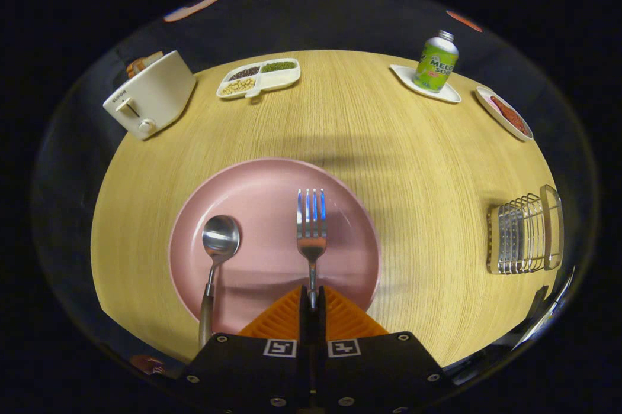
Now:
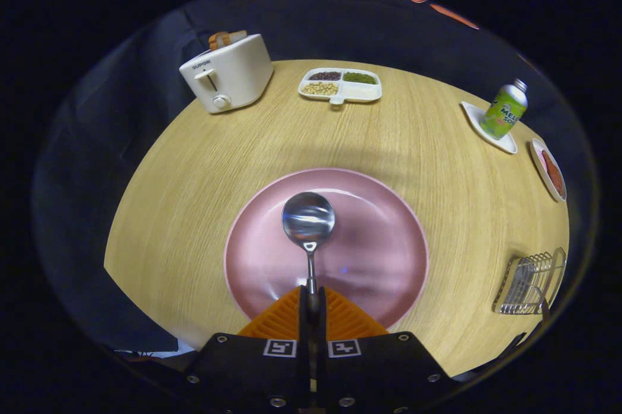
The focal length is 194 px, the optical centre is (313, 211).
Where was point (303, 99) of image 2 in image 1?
[223, 101]
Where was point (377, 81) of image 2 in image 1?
[296, 65]
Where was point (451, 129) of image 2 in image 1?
[380, 92]
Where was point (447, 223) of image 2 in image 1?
[397, 188]
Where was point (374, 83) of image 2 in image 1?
[292, 67]
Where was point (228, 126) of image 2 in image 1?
[158, 147]
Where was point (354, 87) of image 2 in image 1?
[272, 76]
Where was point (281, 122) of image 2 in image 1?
[203, 129]
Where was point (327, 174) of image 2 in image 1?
[248, 169]
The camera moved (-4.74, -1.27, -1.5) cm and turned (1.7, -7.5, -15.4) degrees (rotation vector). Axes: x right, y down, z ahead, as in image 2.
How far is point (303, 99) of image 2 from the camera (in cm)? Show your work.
In image 1: (223, 101)
Lens distortion: too large to triangulate
Depth ≈ 32.6 cm
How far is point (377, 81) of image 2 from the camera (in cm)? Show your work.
In image 1: (296, 65)
Lens distortion: too large to triangulate
Depth ≈ 31.4 cm
